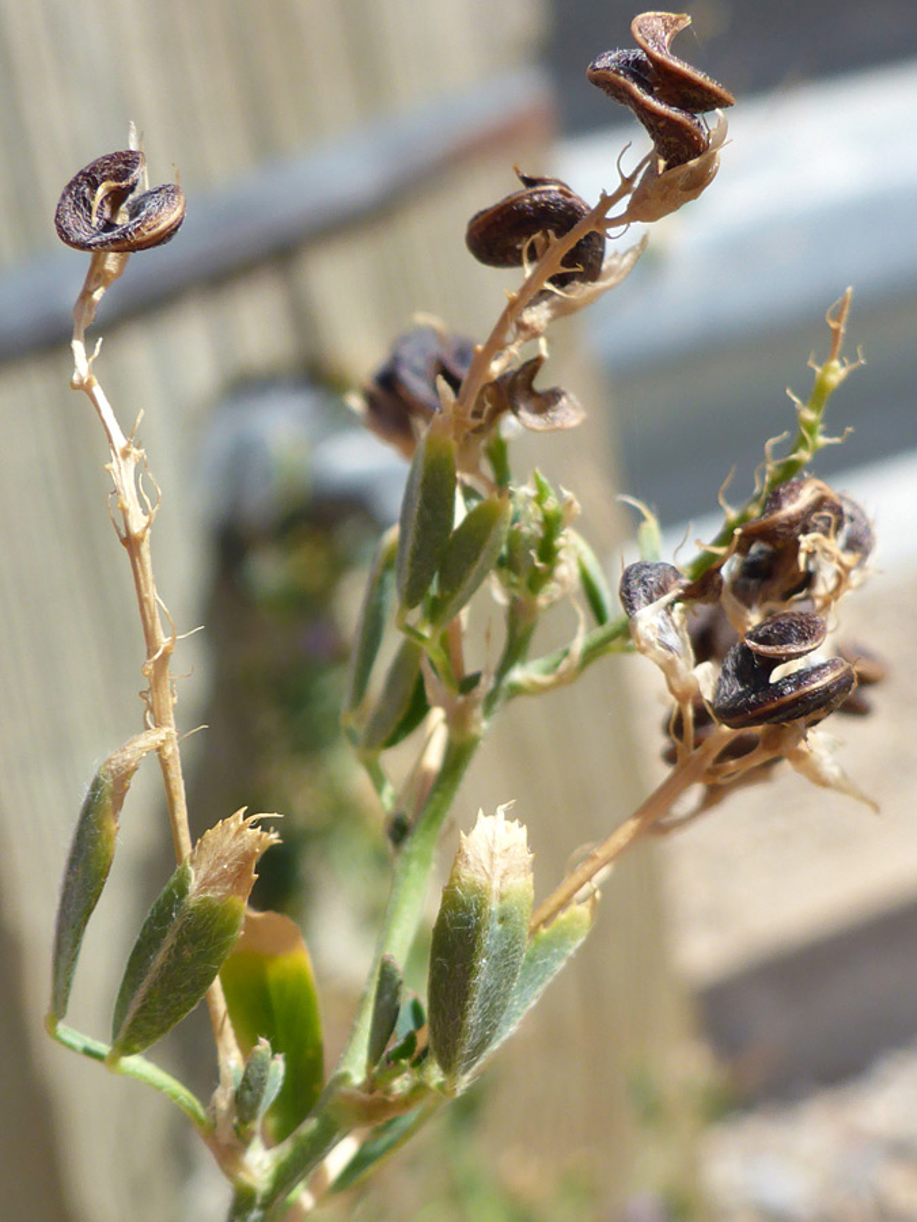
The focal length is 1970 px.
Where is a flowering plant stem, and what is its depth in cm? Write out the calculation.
Pixel: (146, 606)
Edges: (91, 260), (227, 1095)
Span in pixels = sqrt((227 - 91)**2 + (1095 - 260)**2) = 846 px
Actual span ~ 3.4 cm
Distance = focal length * actual span / span in pixels = 1970 * 3.4 / 846 = 7.9 cm
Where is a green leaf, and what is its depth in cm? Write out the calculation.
Pixel: (91, 860)
Edges: (50, 1017), (137, 735)
Span in pixels = sqrt((137 - 50)**2 + (1017 - 735)**2) = 295 px
Actual span ~ 1.2 cm
Distance = focal length * actual span / span in pixels = 1970 * 1.2 / 295 = 8.0 cm
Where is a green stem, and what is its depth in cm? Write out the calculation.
Pixel: (389, 942)
Edges: (258, 1219), (474, 735)
Span in pixels = sqrt((474 - 258)**2 + (1219 - 735)**2) = 530 px
Actual span ~ 2.4 cm
Distance = focal length * actual span / span in pixels = 1970 * 2.4 / 530 = 8.9 cm
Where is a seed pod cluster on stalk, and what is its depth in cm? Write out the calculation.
Pixel: (756, 636)
Edges: (704, 804), (810, 478)
Span in pixels = sqrt((810 - 704)**2 + (804 - 478)**2) = 343 px
Actual span ~ 1.5 cm
Distance = focal length * actual span / span in pixels = 1970 * 1.5 / 343 = 8.6 cm
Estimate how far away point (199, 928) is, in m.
0.079
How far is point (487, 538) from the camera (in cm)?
8.6
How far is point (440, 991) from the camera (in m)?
0.081
